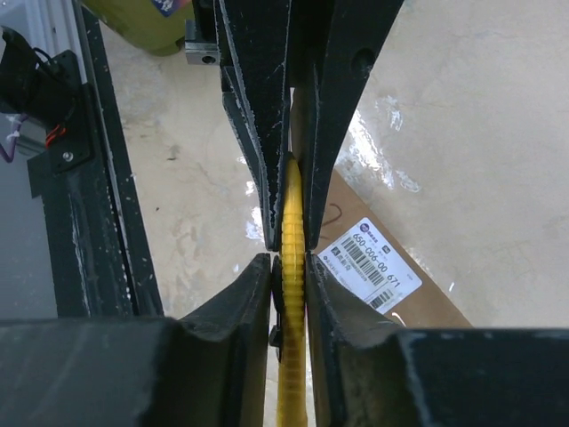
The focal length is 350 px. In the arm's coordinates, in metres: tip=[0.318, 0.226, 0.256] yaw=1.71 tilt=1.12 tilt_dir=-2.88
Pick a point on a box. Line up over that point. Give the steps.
Box: at (364, 257)
Spot straight below the gripper: (288, 261)
Offset right in the image ≈ 0.025 m
Offset up in the image ≈ 0.020 m
Image right, in the arm's axes = (cos(yaw), sin(yaw)) = (cos(1.71), sin(1.71)) = (-0.139, 0.990)
Image up, in the arm's axes = (-sin(yaw), cos(yaw)) = (-0.990, -0.139)
Move = offset right × image right + offset up × image up = 0.025 × (-0.139, 0.990) + 0.020 × (-0.990, -0.139) = (-0.023, 0.022) m
Goal = tip + move = (0.318, 0.226) + (-0.023, 0.022) = (0.295, 0.248) m
Distance to move = √((-0.023)² + 0.022²) = 0.032 m
Lined up to begin with (within 0.02 m)? 0.032 ≥ 0.02, so no
